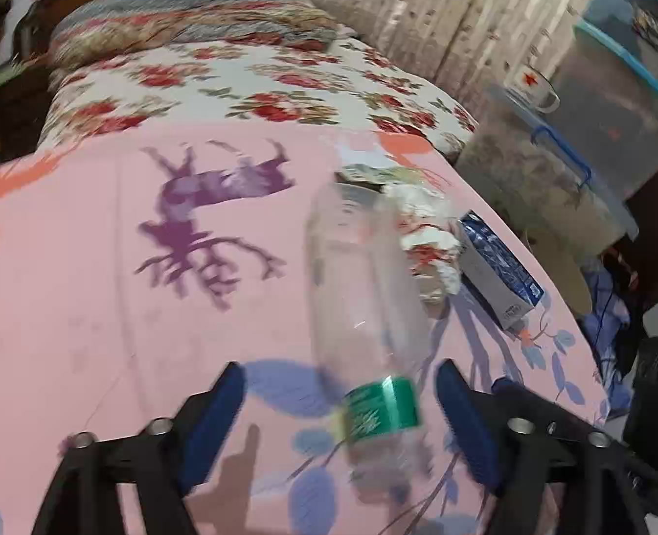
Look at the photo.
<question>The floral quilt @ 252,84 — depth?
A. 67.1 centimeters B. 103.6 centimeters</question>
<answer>A.</answer>
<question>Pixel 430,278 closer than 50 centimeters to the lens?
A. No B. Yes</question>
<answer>B.</answer>
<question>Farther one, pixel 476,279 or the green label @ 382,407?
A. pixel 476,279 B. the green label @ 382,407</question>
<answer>A.</answer>
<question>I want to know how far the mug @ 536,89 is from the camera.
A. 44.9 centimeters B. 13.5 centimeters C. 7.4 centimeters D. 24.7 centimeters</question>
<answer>A.</answer>
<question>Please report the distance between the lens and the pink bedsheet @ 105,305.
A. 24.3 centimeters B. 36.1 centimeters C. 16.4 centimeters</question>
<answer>C.</answer>
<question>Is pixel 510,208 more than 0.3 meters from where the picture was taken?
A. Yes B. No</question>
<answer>A.</answer>
